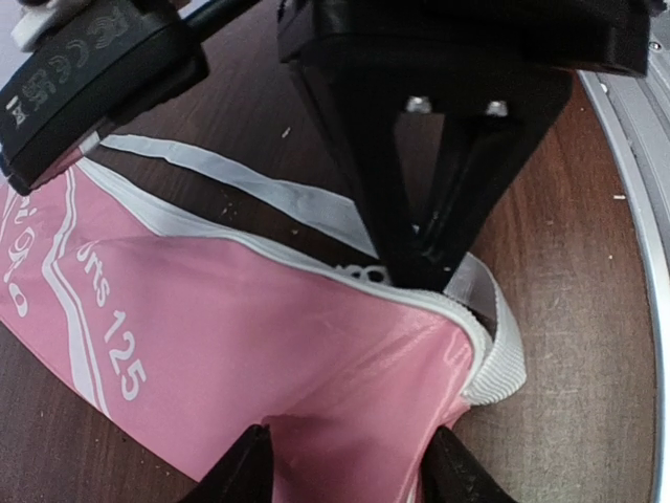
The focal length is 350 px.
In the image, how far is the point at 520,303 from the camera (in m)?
0.118

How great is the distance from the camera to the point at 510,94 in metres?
0.068

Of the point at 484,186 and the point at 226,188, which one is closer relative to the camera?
the point at 484,186

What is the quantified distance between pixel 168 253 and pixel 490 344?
14.1cm

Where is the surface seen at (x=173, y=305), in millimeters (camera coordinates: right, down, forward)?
(-74, 19, 140)

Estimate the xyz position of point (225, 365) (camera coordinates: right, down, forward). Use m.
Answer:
(-0.043, 0.037, 0.120)

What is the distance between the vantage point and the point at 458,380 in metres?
0.083

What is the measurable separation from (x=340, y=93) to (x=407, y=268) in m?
0.058

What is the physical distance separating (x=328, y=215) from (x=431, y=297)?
80 millimetres

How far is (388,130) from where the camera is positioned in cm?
7.0

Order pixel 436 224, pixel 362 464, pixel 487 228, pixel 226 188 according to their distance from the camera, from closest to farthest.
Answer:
pixel 362 464 → pixel 436 224 → pixel 487 228 → pixel 226 188

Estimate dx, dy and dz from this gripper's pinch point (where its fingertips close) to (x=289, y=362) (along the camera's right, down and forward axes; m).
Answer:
(-0.019, -0.021, 0.016)

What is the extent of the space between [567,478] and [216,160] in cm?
24.2

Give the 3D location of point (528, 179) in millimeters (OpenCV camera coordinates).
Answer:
(83, -37, 141)

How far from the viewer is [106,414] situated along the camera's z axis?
0.445 feet

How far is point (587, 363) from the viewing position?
3.93 inches

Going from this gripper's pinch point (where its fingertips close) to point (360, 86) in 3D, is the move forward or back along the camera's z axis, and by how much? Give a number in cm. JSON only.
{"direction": "back", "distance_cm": 3.3}

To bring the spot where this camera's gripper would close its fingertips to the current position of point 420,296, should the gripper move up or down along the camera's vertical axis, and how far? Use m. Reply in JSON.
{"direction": "up", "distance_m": 0.044}

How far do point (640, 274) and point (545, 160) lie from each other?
0.068m

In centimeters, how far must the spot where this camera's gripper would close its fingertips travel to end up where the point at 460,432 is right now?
3.9

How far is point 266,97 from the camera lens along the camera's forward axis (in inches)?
9.10

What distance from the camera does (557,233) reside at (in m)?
0.125

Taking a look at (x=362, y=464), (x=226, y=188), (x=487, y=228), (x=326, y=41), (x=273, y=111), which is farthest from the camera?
(x=273, y=111)

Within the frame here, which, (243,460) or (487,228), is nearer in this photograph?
(243,460)

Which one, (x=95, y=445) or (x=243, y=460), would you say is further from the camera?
(x=95, y=445)

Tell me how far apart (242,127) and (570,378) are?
0.231m

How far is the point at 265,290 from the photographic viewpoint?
0.410 ft
